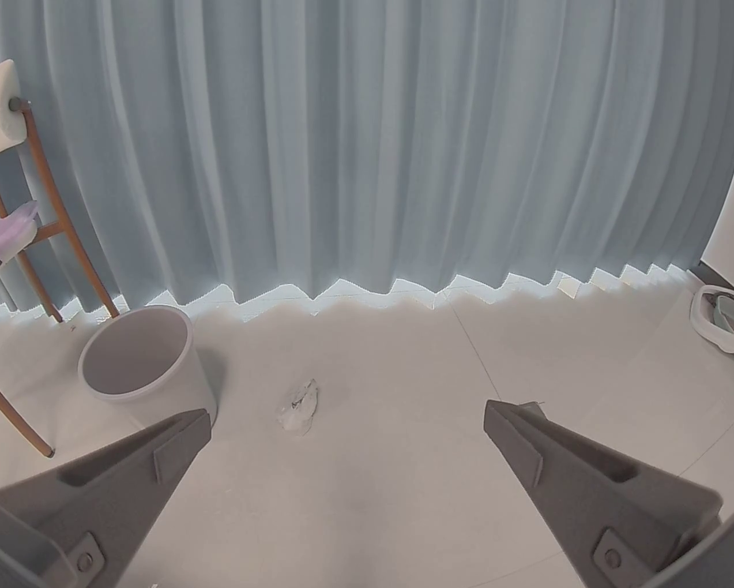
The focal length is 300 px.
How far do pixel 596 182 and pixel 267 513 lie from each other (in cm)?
114.8

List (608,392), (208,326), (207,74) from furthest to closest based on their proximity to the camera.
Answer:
(208,326), (608,392), (207,74)

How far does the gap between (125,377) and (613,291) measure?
1526 mm

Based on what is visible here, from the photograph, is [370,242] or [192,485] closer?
[192,485]

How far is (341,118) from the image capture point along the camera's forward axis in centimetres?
62.3

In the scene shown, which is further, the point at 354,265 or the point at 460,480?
the point at 354,265

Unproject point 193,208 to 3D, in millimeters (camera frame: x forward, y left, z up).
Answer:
(713, 474, 230)

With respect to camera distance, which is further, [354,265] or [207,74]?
[354,265]

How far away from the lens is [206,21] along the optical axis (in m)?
0.396

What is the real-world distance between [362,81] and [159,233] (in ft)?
2.072

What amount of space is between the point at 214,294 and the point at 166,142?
0.503 metres

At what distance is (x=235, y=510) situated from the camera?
44.3 centimetres

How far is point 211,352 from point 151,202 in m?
0.420

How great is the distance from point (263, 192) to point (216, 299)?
40.2 cm

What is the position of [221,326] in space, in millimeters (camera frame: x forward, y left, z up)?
(804, 420, -100)

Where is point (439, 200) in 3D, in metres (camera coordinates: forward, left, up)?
(0.745, -0.190, 0.241)

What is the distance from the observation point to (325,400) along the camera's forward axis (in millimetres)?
645

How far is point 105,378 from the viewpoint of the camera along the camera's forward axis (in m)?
0.432

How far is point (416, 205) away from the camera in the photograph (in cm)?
75.5

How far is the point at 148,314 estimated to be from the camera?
0.527 metres

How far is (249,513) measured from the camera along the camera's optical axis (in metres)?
0.443

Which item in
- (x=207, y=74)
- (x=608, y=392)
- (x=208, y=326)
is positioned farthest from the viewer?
(x=208, y=326)

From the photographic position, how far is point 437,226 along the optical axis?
79.0 centimetres
